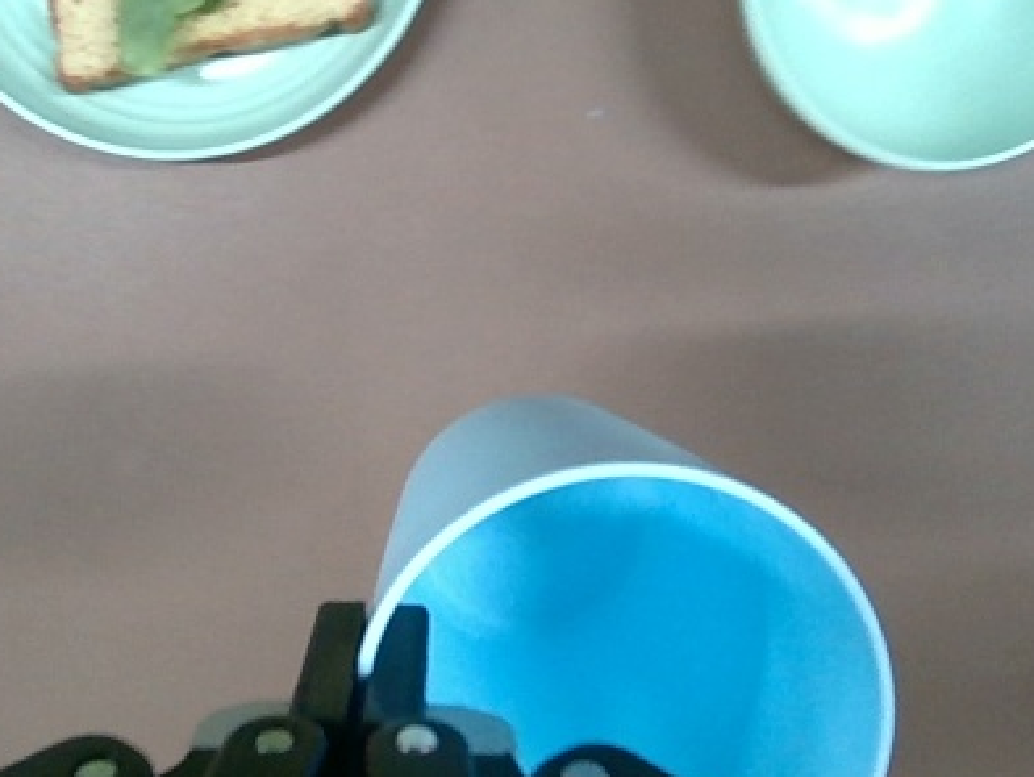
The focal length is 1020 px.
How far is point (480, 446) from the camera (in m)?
0.18
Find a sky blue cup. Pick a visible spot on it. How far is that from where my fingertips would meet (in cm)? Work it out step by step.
Where the fingertips would meet: pixel (370, 700), depth ≈ 16.4 cm
Sky blue cup: pixel (627, 599), depth ≈ 21.1 cm
Ahead = object depth − fingertip depth = 21.1 − 16.4 = 4.7 cm
Right of the fingertips ≈ 5.0 cm
Down from the fingertips ≈ -0.3 cm
Straight-line distance = √(ahead² + right² + down²) = √(4.7² + 5.0² + (-0.3)²) = 6.9 cm
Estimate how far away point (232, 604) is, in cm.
41.4
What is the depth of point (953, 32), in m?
0.37
